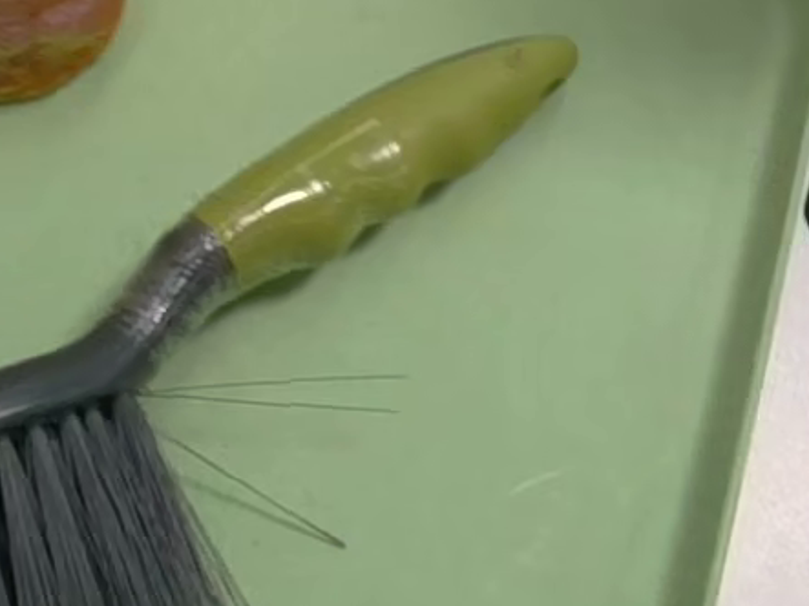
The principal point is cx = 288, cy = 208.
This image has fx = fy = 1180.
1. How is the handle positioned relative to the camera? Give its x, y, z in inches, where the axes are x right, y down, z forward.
(1.2, -0.7, 11.0)
